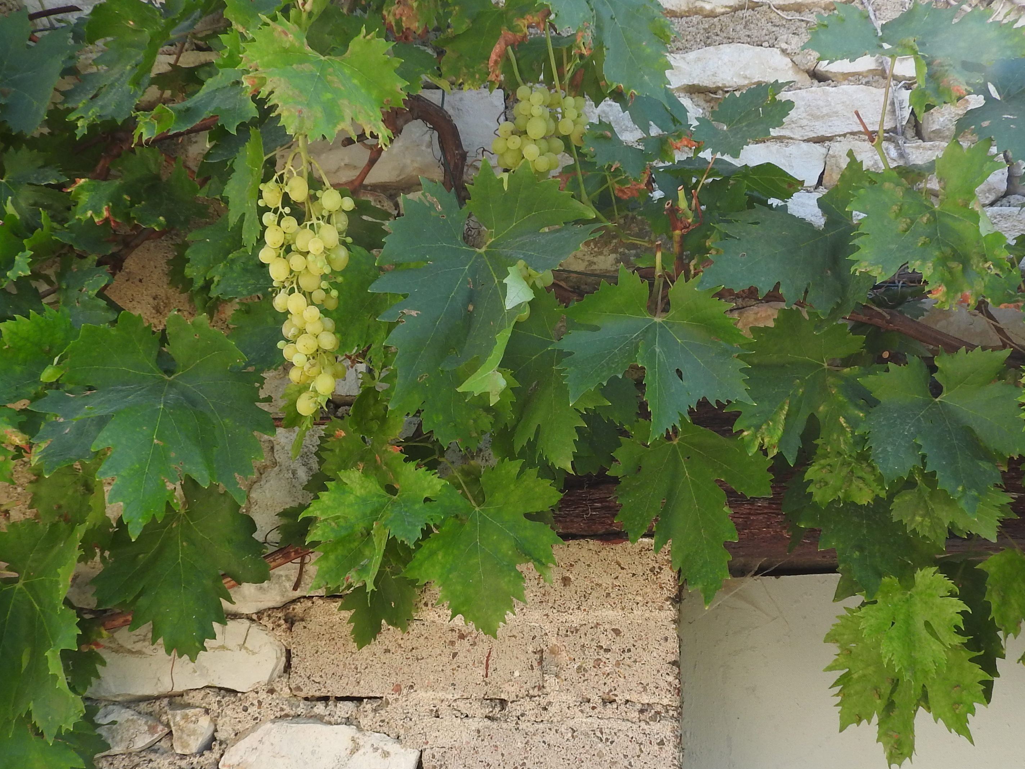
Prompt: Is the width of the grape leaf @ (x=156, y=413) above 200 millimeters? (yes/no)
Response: No.

